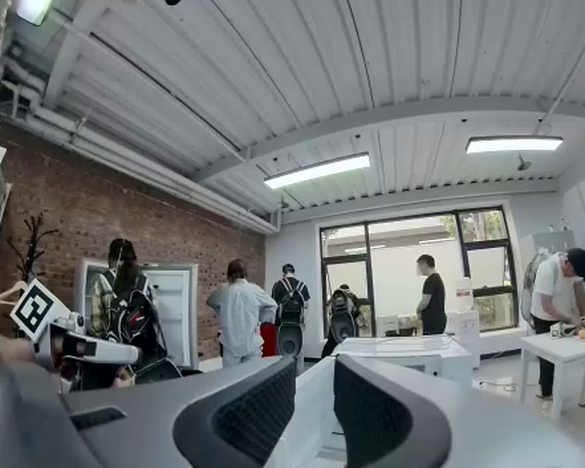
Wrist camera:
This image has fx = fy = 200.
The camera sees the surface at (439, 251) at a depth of 3.0 metres.
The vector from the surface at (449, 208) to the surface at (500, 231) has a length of 1.1 metres.
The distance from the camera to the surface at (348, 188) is 3.2 metres.
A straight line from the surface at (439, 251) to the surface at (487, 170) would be 1.6 metres long.
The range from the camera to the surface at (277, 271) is 4.0 metres.
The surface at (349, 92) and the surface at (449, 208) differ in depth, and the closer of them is the surface at (349, 92).
